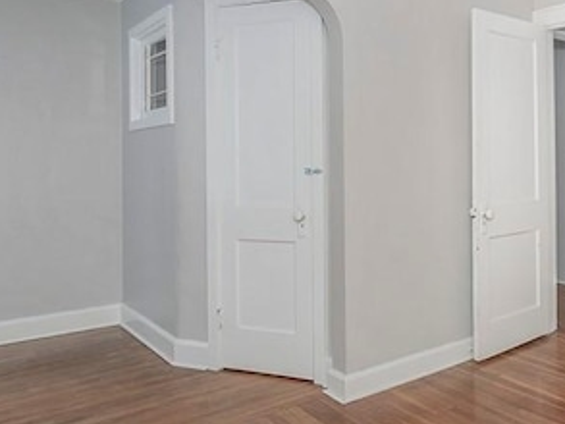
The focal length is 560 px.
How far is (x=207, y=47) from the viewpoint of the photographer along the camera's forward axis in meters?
3.53

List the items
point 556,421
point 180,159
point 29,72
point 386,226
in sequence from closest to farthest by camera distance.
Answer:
point 556,421 < point 386,226 < point 180,159 < point 29,72

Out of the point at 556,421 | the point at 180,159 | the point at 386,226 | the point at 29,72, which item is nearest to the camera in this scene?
the point at 556,421

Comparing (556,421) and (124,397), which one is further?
(124,397)

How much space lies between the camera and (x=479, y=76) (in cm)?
321

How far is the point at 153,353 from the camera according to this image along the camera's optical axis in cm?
411

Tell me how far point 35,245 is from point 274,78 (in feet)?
7.82

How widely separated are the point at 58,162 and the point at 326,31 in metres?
2.55

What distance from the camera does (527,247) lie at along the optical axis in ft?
11.5

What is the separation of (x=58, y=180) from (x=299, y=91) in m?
2.31

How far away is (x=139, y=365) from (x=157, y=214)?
97 cm

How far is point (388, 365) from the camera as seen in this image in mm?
3126

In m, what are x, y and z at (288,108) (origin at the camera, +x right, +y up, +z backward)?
(0.05, 0.60, -3.29)

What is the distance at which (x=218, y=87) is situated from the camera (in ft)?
11.5

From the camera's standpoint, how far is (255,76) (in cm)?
341

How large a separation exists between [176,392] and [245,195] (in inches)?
45.0

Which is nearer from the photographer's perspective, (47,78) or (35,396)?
(35,396)

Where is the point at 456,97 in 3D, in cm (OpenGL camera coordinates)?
(106, 70, -328)

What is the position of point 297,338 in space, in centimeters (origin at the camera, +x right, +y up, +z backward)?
(11, -72, -336)

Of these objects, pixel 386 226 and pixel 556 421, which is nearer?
pixel 556 421

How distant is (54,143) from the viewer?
4678 mm

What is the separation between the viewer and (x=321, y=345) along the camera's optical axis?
3266mm

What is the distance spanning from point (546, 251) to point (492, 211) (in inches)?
26.1
